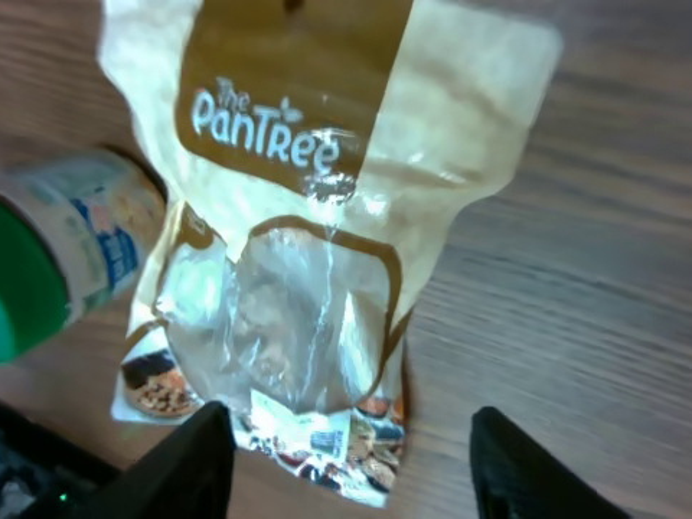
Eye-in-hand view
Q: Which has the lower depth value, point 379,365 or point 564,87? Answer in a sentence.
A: Pretty sure it's point 564,87.
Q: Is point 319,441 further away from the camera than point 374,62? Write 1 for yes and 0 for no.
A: 1
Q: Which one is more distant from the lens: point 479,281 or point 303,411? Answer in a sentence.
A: Point 303,411 is the more distant one.
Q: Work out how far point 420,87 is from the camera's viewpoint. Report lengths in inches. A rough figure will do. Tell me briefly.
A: Close to 5 inches.
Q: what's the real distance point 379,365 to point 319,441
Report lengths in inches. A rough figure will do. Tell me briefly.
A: Best guess: 2 inches.
